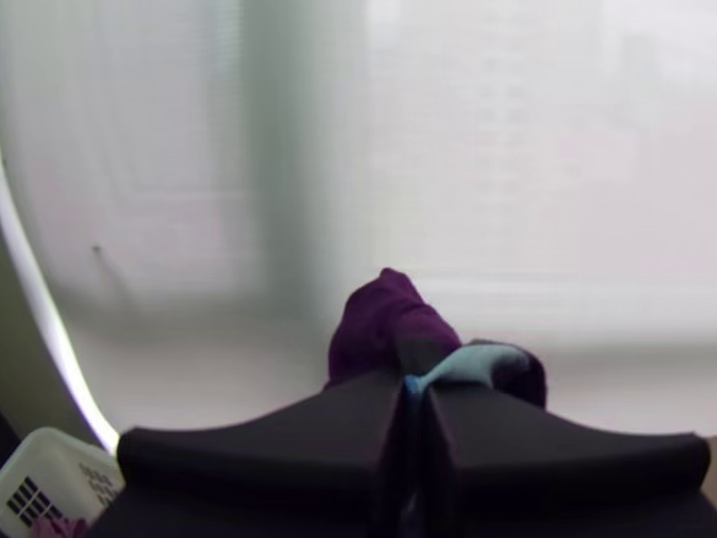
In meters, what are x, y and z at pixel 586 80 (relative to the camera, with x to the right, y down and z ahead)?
(0.229, -0.196, 0.357)

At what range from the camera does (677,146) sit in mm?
366

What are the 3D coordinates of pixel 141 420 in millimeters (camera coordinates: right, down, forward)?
(-437, 298, 722)

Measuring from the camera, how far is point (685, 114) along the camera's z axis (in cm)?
34.7

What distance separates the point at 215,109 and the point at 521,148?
33.4cm

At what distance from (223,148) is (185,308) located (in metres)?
0.238

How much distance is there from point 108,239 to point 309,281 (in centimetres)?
30.3

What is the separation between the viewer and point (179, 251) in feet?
1.699

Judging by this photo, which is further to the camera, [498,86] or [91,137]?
[91,137]

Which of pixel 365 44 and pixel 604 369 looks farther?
pixel 604 369

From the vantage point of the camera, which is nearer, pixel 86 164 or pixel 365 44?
pixel 365 44

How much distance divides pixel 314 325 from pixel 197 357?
0.206 metres

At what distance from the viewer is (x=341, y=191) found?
457 millimetres

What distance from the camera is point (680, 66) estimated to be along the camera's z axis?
32.3 centimetres

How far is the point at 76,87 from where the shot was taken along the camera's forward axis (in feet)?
1.394

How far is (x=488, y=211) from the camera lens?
1.457ft

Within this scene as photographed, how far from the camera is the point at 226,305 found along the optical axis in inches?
21.62
